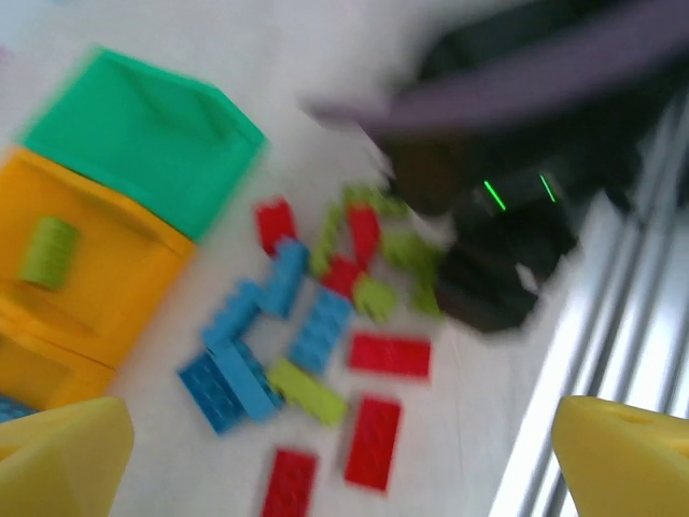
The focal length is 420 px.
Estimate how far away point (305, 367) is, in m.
0.336
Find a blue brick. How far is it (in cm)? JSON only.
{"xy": [326, 322], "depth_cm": 34.1}
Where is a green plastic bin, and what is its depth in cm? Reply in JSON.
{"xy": [154, 134], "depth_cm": 45.2}
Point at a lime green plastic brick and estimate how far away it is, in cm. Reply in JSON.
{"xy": [54, 239], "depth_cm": 38.9}
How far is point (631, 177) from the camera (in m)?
0.188
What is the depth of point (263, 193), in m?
0.415
